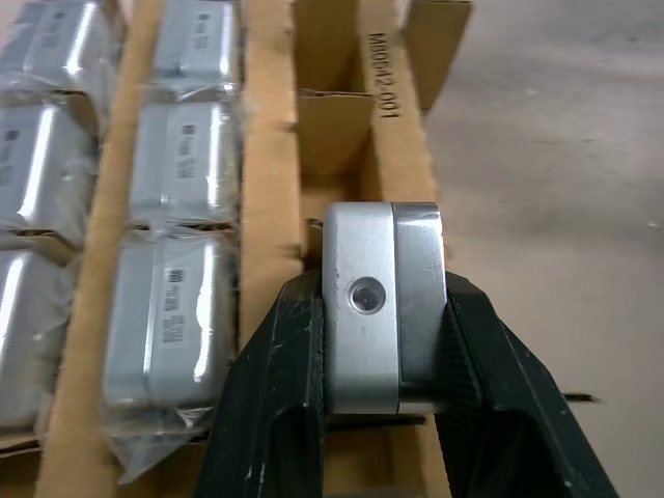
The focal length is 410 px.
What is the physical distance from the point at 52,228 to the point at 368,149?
3.82 inches

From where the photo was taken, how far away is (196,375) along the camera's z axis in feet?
0.277

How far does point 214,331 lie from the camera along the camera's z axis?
0.296ft

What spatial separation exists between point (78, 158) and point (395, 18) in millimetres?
123

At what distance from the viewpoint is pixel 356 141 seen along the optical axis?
145mm

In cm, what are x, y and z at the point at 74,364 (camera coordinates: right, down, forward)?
(-5.9, 2.6, 9.3)

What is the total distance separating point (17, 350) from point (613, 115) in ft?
0.824

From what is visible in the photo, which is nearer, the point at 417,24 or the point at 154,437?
the point at 154,437

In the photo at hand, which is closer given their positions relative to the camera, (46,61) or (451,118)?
(46,61)

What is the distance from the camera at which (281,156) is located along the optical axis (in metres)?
0.122

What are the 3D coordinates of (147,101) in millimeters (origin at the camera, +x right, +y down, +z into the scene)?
(-55, -45, 121)

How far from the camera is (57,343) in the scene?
9.9cm

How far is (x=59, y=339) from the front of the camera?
0.327ft

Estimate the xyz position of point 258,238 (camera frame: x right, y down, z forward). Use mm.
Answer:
(-19, -4, 108)

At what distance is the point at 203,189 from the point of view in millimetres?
109

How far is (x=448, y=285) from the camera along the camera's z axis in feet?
0.264

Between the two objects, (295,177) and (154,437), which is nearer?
(154,437)

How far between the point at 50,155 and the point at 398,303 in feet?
0.346

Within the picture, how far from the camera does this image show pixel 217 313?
93 millimetres

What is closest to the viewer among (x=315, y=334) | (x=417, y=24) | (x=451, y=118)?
(x=315, y=334)

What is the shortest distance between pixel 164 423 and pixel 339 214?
5.7cm

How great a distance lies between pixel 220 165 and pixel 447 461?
0.090 m

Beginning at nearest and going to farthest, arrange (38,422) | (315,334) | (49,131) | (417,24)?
1. (315,334)
2. (38,422)
3. (49,131)
4. (417,24)
